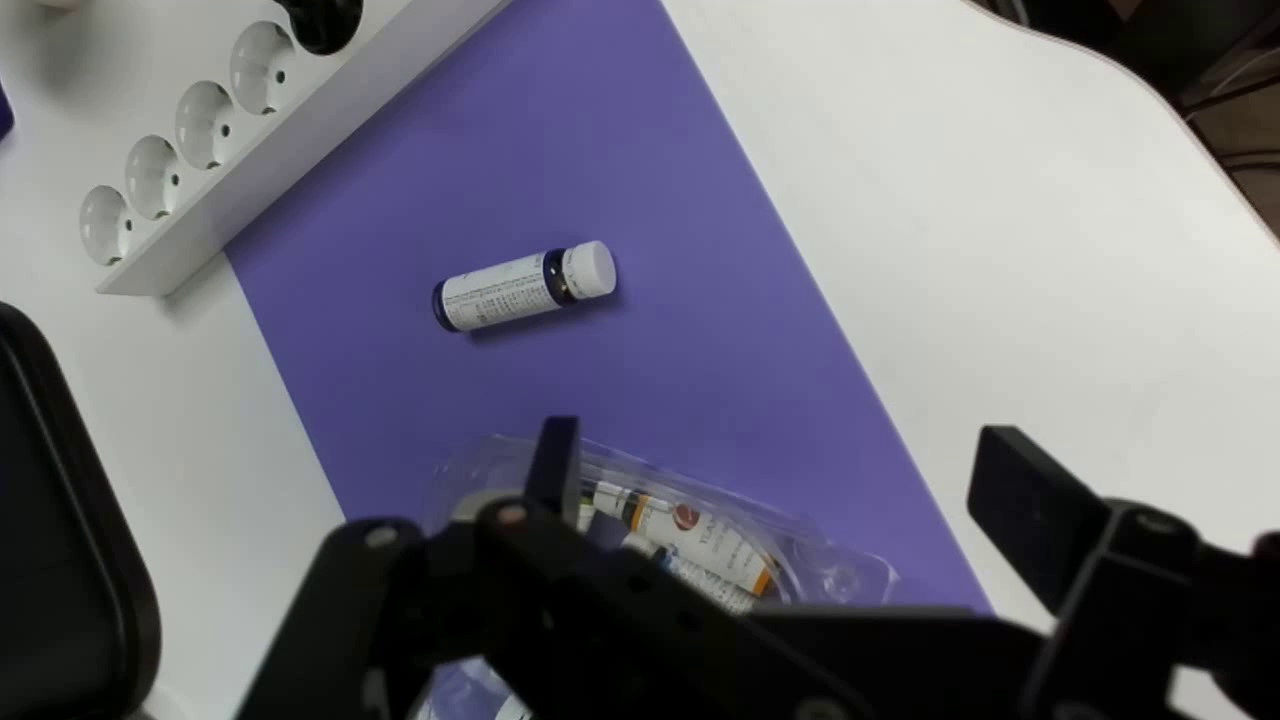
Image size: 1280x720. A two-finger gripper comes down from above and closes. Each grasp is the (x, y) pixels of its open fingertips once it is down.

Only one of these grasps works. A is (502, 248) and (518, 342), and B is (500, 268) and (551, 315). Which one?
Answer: A

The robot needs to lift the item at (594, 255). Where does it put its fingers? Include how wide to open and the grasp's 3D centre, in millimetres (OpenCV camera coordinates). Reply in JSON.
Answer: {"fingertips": [[523, 238], [544, 340]], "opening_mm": 45, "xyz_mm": [-47, -32, 316]}

